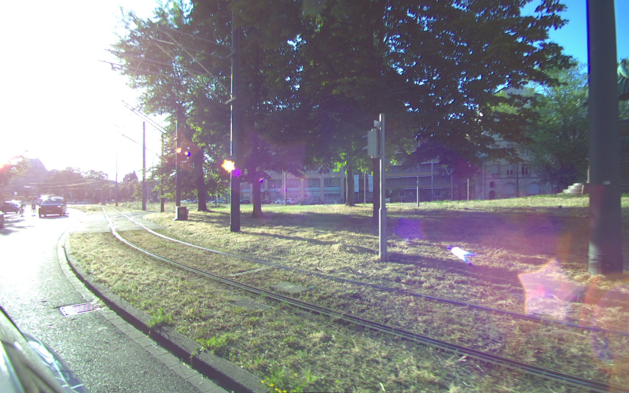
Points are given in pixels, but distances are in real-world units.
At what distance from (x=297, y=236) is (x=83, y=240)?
8.50m

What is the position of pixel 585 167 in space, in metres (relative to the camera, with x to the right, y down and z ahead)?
(36.76, -3.62, 43.46)

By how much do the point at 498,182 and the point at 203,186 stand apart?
220ft

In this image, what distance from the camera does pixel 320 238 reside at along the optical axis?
32.7ft

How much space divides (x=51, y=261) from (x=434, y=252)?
9.58 m

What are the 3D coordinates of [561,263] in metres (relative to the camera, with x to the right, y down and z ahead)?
(4.67, 1.22, 6.07)

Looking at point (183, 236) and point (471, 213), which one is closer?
point (183, 236)

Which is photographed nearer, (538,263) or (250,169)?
(538,263)

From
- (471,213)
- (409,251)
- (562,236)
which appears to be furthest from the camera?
(471,213)

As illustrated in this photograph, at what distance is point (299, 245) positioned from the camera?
30.2 ft

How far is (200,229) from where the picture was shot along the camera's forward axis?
49.4 feet

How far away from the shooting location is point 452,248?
756 centimetres

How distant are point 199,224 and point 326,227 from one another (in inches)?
320

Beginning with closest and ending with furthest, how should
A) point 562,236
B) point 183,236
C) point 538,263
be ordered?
point 538,263
point 562,236
point 183,236

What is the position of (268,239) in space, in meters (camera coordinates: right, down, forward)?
(-1.33, 1.38, 10.53)

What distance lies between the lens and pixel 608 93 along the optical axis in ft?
16.7

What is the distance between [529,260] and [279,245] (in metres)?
6.10

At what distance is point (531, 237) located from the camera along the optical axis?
8.44 meters

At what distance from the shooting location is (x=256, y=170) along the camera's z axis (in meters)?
17.3

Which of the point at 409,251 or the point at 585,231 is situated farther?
the point at 585,231

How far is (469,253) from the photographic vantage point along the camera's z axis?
7.07 m

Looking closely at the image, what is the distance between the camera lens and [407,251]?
7631 millimetres

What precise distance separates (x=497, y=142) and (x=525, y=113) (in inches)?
57.7
